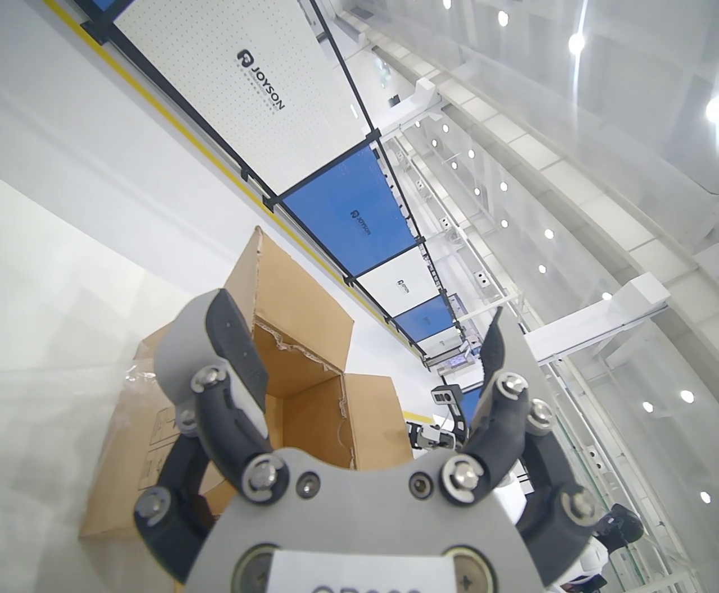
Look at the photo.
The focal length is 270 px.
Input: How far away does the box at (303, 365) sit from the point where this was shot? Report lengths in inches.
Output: 18.7 inches.
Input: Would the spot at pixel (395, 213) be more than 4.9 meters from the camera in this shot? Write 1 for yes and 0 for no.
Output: 0
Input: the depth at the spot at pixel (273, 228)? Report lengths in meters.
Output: 2.342 meters.
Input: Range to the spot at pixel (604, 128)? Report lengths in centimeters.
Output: 606.5 centimeters.
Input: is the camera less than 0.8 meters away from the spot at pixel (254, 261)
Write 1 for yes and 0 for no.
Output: 1
